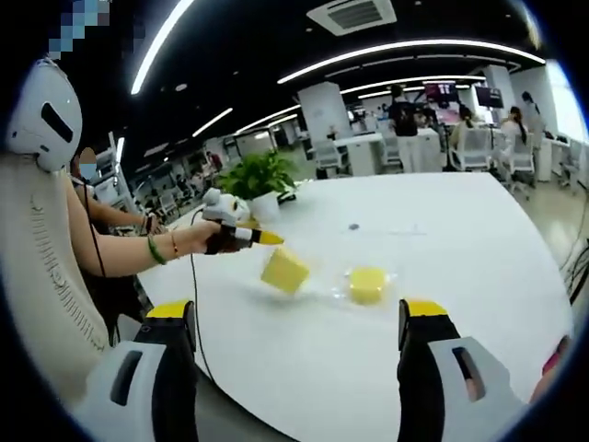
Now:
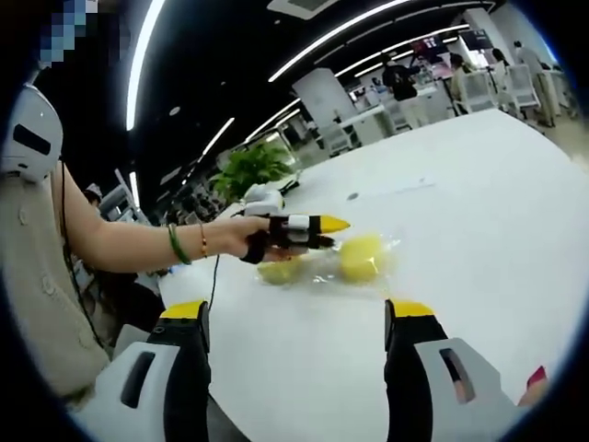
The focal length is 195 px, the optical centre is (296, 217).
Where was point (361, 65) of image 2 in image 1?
[368, 89]
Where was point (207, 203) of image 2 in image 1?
[184, 186]
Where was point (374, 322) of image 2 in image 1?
[377, 333]
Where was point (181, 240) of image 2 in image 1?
moved
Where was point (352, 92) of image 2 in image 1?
[351, 112]
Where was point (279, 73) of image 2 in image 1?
[290, 77]
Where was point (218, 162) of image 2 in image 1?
[204, 148]
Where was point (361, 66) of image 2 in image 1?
[367, 90]
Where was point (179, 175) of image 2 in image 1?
[164, 151]
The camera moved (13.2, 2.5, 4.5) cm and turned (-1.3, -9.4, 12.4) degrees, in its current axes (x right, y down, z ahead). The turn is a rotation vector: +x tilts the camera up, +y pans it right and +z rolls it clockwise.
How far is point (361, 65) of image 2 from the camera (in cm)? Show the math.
In image 1: (368, 89)
Lens distortion: too large to triangulate
Estimated depth ≈ 452.0 cm
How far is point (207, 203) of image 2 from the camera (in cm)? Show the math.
In image 1: (184, 186)
Lens distortion: too large to triangulate
Estimated depth ≈ 558.6 cm
